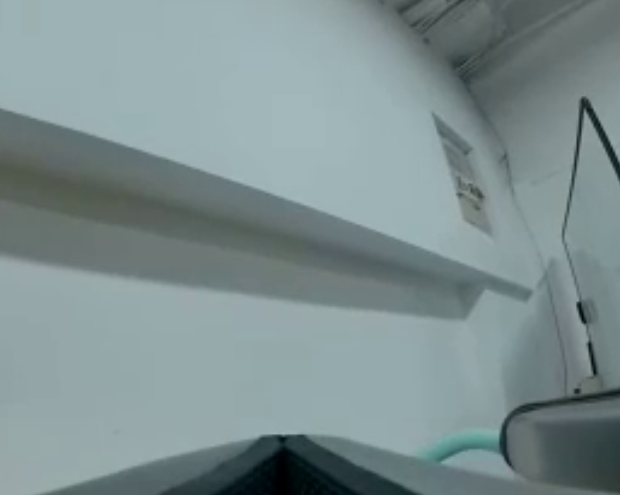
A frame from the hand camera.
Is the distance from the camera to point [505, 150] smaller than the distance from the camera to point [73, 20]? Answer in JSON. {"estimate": false}
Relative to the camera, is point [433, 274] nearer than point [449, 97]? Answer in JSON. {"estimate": true}
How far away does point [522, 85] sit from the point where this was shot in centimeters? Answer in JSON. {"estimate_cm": 223}
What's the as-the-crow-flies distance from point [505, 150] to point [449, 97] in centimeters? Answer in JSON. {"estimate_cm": 59}
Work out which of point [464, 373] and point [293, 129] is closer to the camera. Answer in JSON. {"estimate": "point [293, 129]"}
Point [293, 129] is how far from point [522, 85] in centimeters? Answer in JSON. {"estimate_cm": 219}
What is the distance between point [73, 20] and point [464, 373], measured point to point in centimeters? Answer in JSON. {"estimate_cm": 165}
